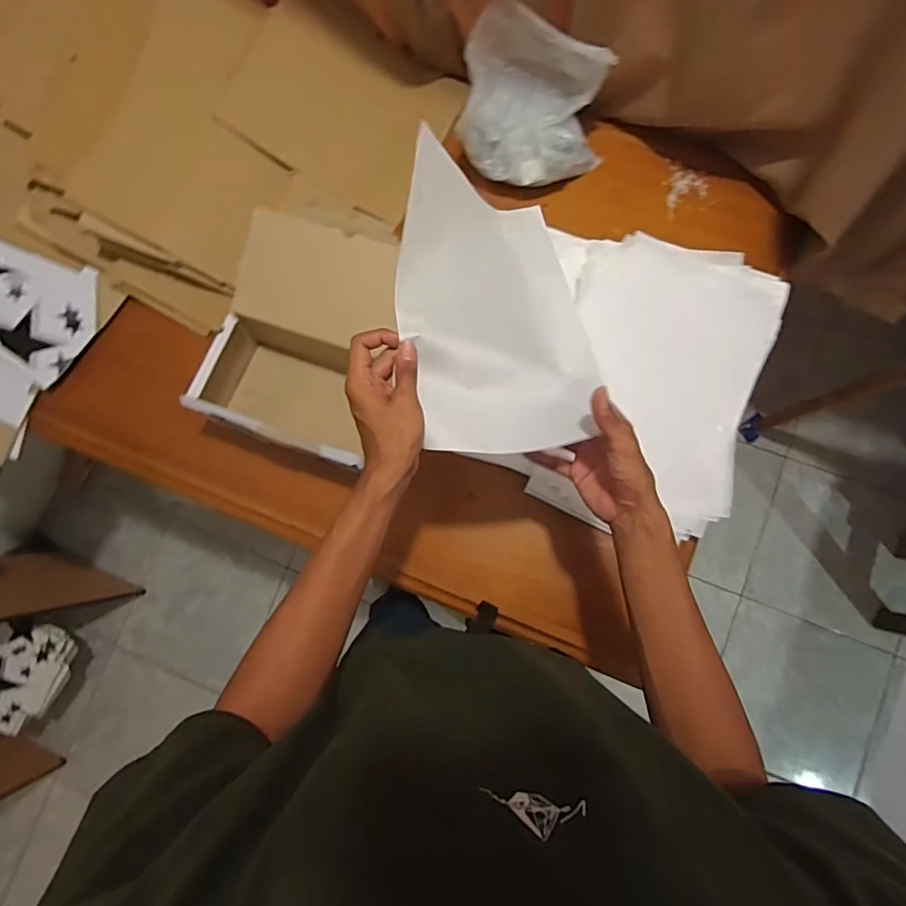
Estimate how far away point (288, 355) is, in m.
0.666
